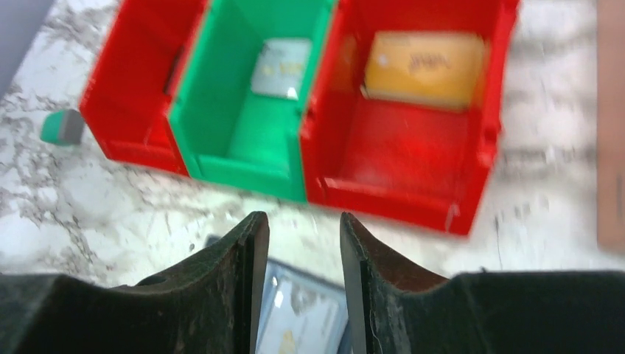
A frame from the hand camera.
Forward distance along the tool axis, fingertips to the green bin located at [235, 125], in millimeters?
174 mm in the pointing direction.
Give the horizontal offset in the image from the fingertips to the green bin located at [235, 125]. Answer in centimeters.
Close to 7.6 cm to the left.
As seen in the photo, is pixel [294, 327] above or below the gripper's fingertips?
In the photo, pixel [294, 327] is below the gripper's fingertips.
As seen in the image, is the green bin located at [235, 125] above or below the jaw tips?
The green bin located at [235, 125] appears above the jaw tips in the image.
